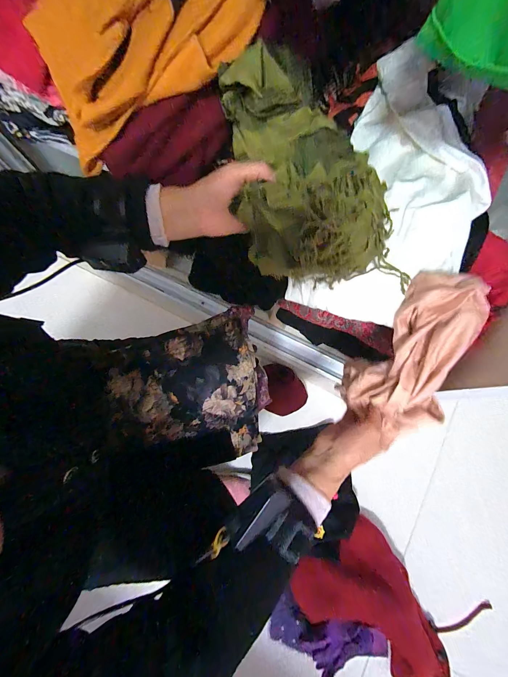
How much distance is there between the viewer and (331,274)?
0.325 metres

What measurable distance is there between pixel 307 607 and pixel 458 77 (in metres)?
0.983

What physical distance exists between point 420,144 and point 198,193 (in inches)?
11.85

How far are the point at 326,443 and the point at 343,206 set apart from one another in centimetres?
26.5

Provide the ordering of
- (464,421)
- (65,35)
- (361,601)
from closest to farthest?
(65,35)
(361,601)
(464,421)

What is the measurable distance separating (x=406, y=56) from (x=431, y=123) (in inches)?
3.83

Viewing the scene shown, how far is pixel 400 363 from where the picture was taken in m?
0.337

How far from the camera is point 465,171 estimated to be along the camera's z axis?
34.3 centimetres

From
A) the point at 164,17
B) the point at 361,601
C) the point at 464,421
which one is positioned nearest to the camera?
the point at 164,17

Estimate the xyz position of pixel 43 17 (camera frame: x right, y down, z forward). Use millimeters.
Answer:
(-219, -335, 292)

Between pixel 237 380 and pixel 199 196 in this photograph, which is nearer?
pixel 199 196

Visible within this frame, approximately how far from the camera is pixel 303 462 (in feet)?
1.105

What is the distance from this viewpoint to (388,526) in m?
0.798

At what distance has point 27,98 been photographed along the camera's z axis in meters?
0.370

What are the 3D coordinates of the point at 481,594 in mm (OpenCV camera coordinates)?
(573, 645, 705)

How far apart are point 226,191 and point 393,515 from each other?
0.960 meters

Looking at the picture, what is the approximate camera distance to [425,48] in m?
0.351

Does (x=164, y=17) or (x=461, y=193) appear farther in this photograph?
(x=461, y=193)

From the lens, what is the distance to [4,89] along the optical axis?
378 mm

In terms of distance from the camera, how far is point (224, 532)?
284mm

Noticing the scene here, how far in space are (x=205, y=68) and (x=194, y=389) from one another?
1.090ft

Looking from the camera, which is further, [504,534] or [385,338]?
[504,534]

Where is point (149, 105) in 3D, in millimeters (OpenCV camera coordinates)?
(-102, -228, 273)
